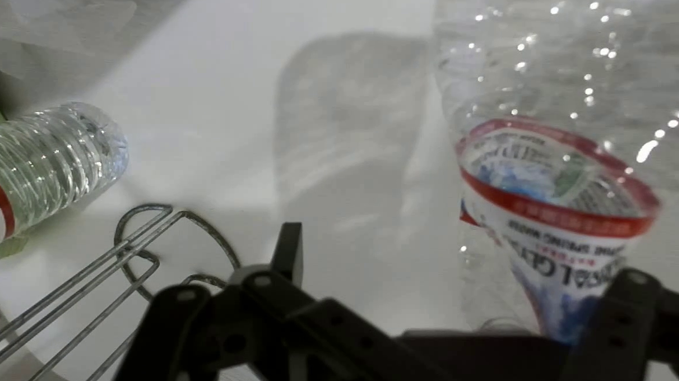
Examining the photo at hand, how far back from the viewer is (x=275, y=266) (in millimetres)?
125

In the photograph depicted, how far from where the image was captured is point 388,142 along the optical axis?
26.0 cm

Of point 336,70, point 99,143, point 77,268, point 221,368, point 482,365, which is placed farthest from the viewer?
point 77,268

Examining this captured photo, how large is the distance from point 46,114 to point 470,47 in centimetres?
27.0

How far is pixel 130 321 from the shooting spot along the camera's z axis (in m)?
0.428

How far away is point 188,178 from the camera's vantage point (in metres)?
0.320

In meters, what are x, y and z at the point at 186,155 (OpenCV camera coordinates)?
(-0.112, -0.026, 0.311)

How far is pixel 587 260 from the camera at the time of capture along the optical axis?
12.6 centimetres

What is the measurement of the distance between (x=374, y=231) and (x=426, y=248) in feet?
0.119

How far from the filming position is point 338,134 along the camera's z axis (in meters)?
0.267

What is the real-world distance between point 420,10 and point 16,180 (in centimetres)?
24.6

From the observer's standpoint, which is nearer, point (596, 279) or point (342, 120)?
point (596, 279)

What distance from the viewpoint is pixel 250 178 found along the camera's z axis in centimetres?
30.4

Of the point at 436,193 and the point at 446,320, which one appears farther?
the point at 446,320

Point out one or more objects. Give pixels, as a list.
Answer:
- water bottle (556, 68)

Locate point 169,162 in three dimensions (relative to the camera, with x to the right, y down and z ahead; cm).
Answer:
(-12.8, -2.1, 31.8)

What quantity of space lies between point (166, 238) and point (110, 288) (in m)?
0.107

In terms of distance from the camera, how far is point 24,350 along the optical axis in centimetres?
52.8
